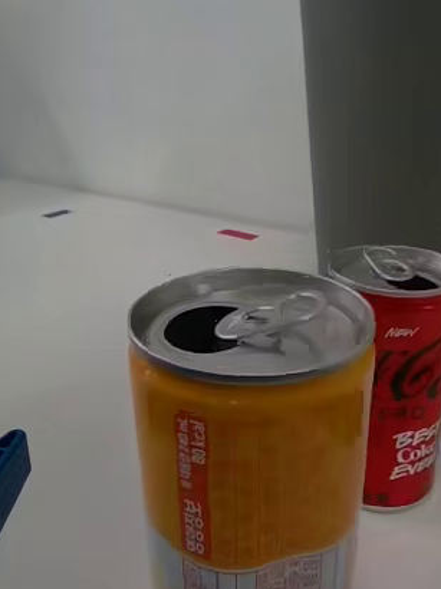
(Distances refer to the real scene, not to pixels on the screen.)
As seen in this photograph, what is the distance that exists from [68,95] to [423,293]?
700mm

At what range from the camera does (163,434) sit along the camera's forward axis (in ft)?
0.36

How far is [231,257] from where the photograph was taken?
0.55m

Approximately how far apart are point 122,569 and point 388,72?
0.28m

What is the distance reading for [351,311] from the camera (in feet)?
0.40

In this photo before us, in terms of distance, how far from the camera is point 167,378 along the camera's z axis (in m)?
0.10

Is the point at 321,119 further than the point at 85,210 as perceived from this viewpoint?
No

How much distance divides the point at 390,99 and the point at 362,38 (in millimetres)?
37

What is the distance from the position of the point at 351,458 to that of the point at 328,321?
29mm

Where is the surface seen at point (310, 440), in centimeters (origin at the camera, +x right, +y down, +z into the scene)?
(1.7, 2.7, 10.5)

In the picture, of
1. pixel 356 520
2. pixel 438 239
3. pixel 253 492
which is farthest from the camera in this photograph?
pixel 438 239

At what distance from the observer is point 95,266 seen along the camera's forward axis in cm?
53.6

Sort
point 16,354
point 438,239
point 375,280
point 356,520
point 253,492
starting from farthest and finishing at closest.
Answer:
1. point 16,354
2. point 438,239
3. point 375,280
4. point 356,520
5. point 253,492

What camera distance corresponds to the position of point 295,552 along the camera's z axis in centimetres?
11.6

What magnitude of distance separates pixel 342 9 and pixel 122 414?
258 millimetres

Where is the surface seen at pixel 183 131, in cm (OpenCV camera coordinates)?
(-4.5, -19.8, 67.7)

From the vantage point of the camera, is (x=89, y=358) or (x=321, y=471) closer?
(x=321, y=471)

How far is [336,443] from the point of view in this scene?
0.358 feet

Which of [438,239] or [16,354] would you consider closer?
[438,239]

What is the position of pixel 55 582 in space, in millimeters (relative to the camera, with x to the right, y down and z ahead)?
(-63, 110, 219)

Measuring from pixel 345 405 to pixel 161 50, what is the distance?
63.9cm

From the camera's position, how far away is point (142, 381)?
110 mm

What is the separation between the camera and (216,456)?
105 mm
